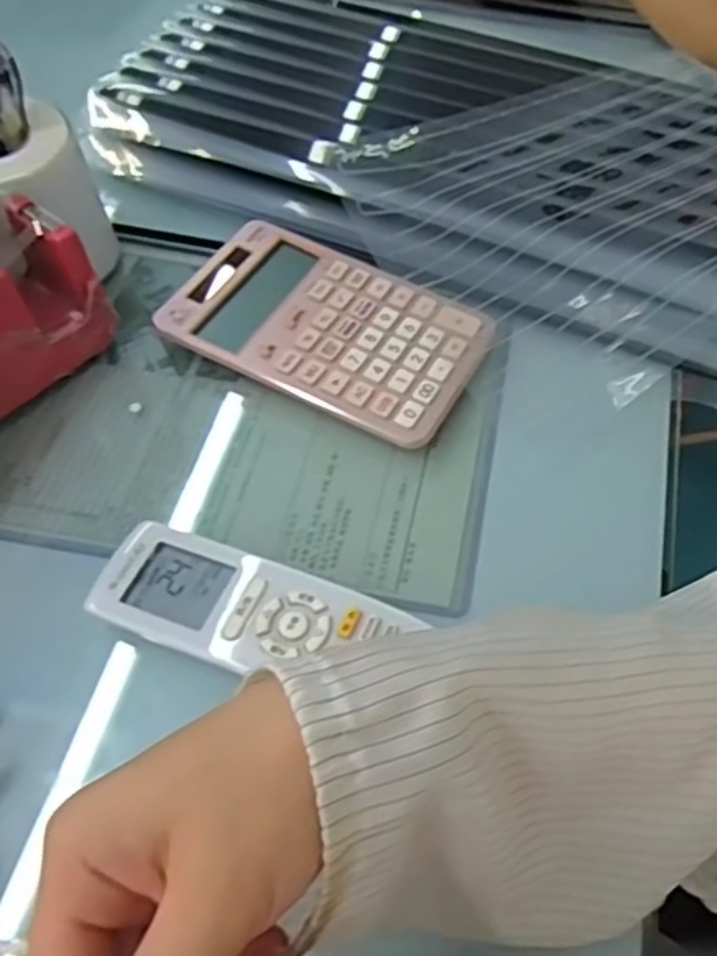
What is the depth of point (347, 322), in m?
0.464
